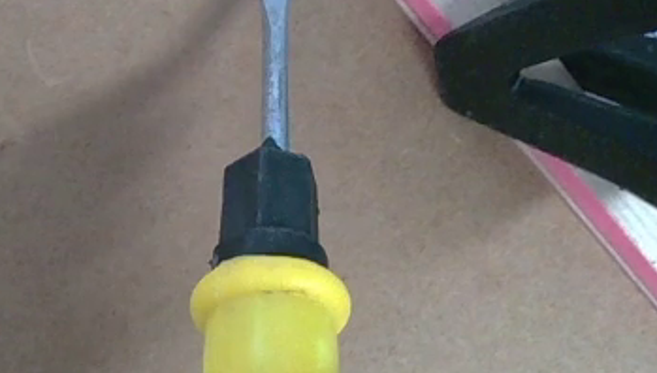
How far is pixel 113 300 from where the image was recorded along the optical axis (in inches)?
5.09

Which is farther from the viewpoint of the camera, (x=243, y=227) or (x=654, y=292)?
(x=654, y=292)

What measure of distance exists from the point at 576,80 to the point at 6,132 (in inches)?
4.02

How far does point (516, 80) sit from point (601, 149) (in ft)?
0.061

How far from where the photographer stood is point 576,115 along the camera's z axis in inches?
5.63

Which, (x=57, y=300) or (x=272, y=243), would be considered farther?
(x=57, y=300)

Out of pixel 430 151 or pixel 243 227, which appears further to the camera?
pixel 430 151

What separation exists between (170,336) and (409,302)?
0.044m

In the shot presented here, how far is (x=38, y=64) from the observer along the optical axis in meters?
0.134

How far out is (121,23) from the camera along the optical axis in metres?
0.139

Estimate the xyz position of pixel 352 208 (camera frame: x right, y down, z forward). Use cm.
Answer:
(0.4, 0.4, 14.8)

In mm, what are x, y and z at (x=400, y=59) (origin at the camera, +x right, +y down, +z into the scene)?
(13, -24, 155)

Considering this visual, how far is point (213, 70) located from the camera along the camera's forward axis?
5.60 inches

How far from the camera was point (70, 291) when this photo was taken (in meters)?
0.127

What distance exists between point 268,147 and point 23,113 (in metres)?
0.050

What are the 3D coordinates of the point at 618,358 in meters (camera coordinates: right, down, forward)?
(0.056, 0.033, 0.166)

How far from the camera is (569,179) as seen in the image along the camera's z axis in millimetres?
165

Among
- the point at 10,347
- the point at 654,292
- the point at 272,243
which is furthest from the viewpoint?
the point at 654,292

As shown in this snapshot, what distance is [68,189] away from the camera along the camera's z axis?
0.131 m

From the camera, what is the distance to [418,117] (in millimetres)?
156

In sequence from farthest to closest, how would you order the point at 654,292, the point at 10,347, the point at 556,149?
the point at 654,292 → the point at 556,149 → the point at 10,347

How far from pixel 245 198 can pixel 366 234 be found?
4.9 cm
